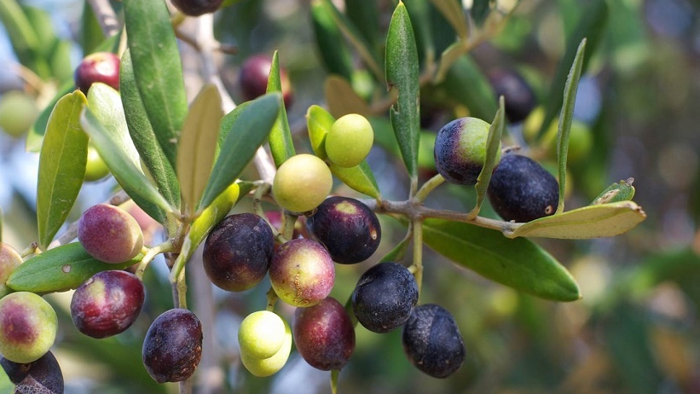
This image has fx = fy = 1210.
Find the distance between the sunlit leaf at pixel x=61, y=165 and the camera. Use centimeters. around 27 cm
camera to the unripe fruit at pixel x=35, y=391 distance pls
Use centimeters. around 26 cm
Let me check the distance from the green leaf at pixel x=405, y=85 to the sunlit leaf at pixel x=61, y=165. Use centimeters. around 8 cm
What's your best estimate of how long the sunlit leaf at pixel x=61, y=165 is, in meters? around 0.04 m
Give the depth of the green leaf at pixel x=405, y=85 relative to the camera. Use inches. around 11 in
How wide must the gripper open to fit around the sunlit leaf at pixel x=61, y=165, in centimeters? around 1 cm
